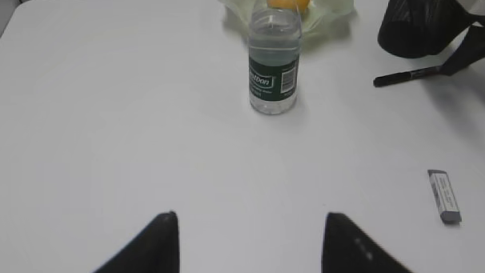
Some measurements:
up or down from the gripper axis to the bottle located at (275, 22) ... up
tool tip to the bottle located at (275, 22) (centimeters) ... 32
